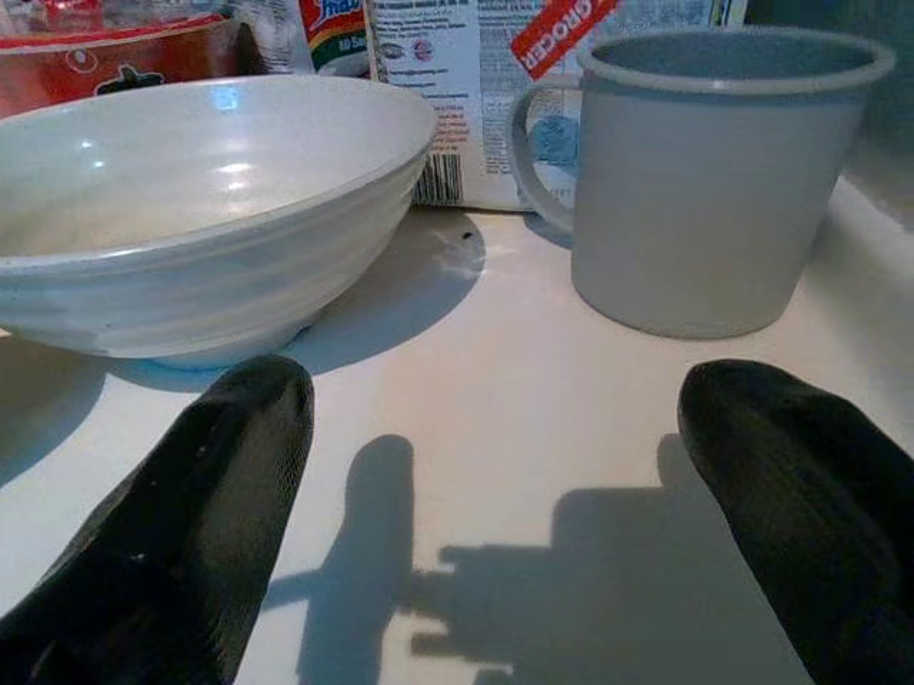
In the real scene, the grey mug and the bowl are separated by 7.7 inches, point to point.
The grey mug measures 4.4 inches across.
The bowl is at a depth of 9.5 inches.
